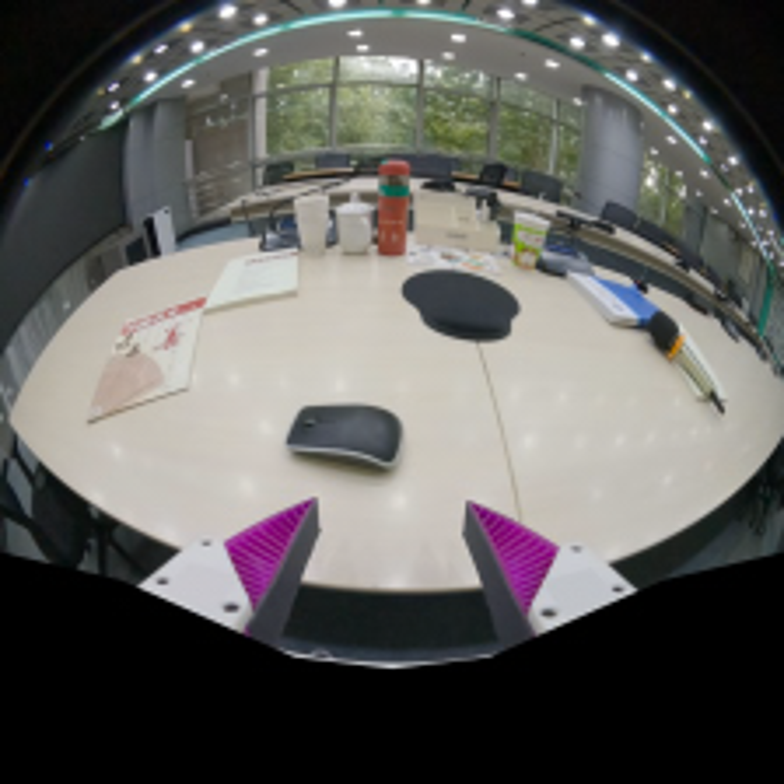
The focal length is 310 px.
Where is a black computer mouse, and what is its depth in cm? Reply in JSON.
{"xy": [355, 435], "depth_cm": 26.8}
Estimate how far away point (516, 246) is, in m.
0.61
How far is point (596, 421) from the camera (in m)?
0.32
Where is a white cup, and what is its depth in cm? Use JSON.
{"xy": [313, 211], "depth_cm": 55.7}
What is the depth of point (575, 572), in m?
0.08
